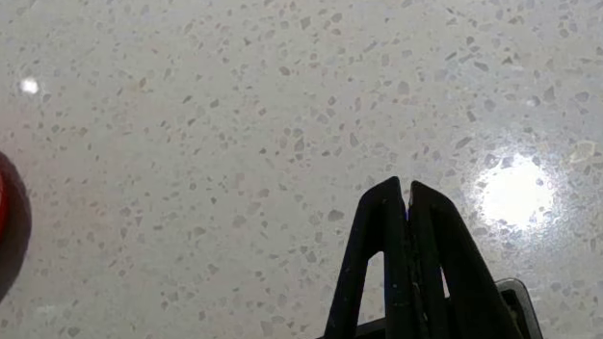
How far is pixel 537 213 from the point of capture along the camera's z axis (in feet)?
0.648

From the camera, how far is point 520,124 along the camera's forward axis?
0.676 ft

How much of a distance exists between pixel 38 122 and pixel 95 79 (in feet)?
0.105

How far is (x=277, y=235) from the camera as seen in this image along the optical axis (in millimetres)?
226

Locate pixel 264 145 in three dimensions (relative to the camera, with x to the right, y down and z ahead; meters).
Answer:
(-0.013, -0.008, 0.237)

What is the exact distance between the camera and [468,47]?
0.714 feet

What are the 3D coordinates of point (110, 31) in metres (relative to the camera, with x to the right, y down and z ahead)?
(-0.078, -0.056, 0.272)

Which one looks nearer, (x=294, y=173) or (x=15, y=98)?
(x=294, y=173)

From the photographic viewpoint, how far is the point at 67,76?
0.275 m

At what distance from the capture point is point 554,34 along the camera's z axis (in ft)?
0.682

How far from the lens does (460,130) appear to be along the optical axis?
213mm

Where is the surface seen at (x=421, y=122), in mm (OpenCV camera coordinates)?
(42, -16, 218)

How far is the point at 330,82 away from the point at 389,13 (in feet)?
0.106

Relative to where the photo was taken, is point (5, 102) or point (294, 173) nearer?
point (294, 173)

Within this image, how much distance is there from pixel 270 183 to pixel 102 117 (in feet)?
0.264

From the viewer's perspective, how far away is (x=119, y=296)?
0.795 ft

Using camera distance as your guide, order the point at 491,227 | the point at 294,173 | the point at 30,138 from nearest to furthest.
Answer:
1. the point at 491,227
2. the point at 294,173
3. the point at 30,138

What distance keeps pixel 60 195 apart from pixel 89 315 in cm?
5.2

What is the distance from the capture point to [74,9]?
280 millimetres

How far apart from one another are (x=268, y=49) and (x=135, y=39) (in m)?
0.060

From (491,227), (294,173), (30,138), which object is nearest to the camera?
(491,227)

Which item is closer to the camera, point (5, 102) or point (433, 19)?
point (433, 19)

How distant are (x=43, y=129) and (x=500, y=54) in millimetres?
187
